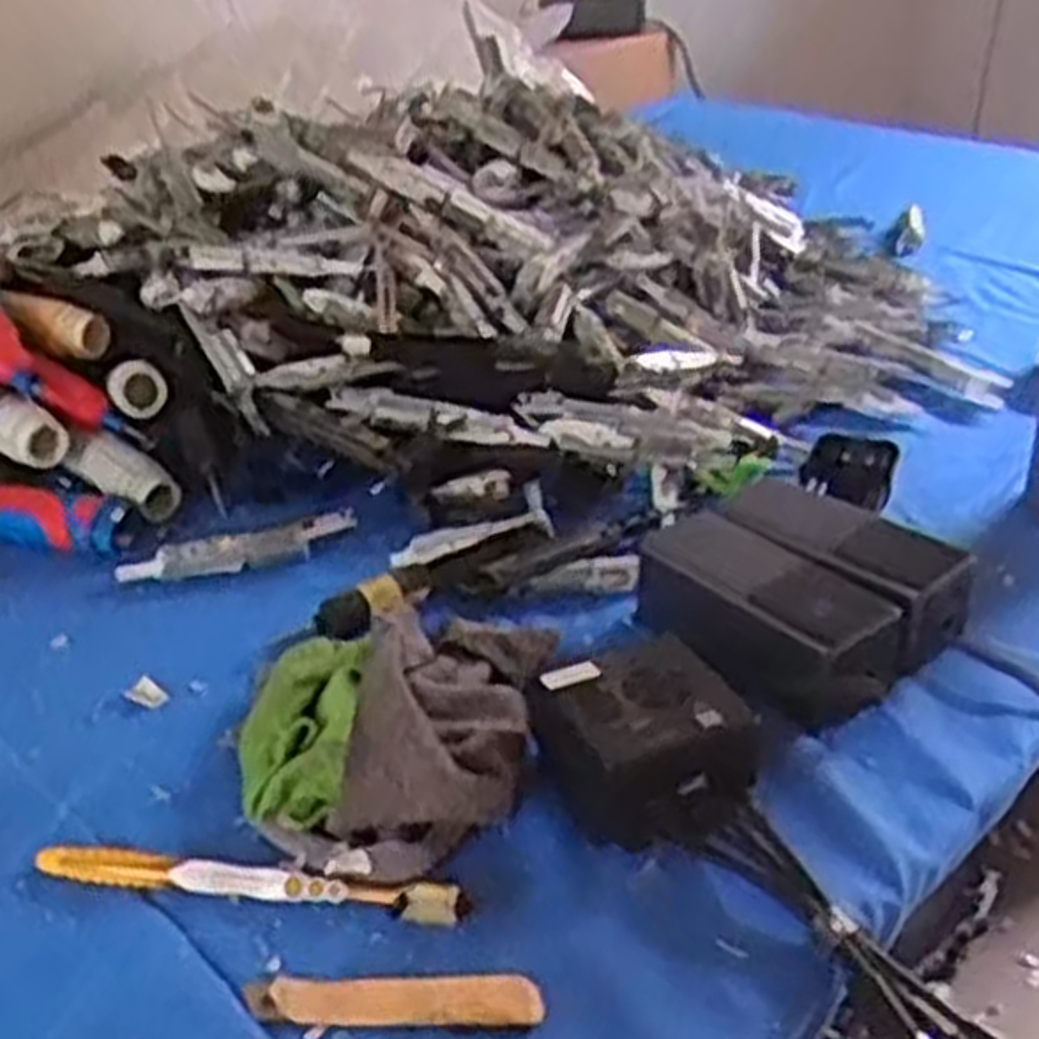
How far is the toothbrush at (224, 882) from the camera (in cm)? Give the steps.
Opposite edges: (35, 861), (464, 907)
Real size across the line of sight ~ 17.3 cm
Apparent size = sqrt((464 - 35)**2 + (907 - 861)**2) = 431 px
Focal length ~ 1380 px
Distance from the camera = focal length * real size / apparent size = 1380 * 17.3 / 431 = 55.4 cm
